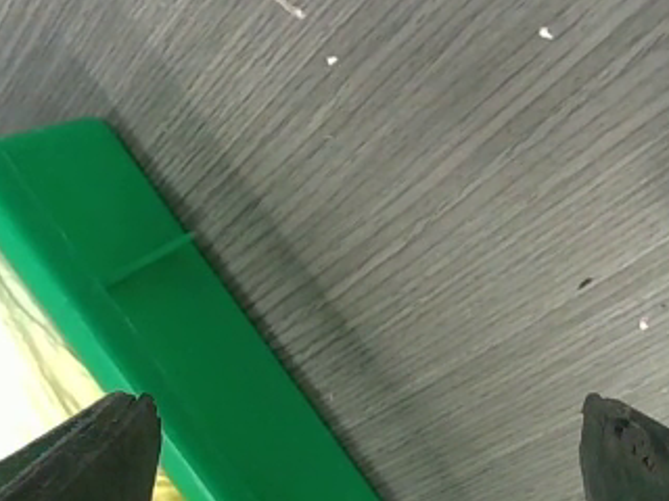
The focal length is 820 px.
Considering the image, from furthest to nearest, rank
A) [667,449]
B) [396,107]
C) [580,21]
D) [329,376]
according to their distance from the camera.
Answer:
[329,376], [396,107], [580,21], [667,449]

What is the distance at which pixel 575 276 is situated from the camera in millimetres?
200

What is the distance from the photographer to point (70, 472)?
106mm

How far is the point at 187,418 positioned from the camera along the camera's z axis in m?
0.207

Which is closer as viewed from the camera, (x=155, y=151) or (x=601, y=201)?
(x=601, y=201)

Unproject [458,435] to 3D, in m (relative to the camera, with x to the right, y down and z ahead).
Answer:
(0.037, 0.054, 0.236)

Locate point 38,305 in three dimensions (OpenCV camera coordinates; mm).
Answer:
(-77, 15, 220)

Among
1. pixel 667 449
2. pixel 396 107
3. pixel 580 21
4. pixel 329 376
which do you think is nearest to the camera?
pixel 667 449

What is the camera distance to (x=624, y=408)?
0.418 ft

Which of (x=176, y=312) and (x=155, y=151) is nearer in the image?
(x=176, y=312)

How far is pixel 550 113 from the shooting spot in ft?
0.618

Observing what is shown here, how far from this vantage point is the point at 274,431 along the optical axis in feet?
0.779

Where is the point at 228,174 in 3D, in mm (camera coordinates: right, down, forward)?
(-30, -22, 244)

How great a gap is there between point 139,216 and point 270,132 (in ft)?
0.155

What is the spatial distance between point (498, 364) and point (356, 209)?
57 millimetres

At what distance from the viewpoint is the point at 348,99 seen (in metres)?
0.214

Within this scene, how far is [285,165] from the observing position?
0.232 metres

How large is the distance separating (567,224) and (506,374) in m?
0.048

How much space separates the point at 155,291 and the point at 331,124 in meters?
0.067

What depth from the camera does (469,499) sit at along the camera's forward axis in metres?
0.244

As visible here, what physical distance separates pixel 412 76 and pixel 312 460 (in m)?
0.116

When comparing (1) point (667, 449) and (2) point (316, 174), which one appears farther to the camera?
(2) point (316, 174)

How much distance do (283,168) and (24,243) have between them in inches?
2.79
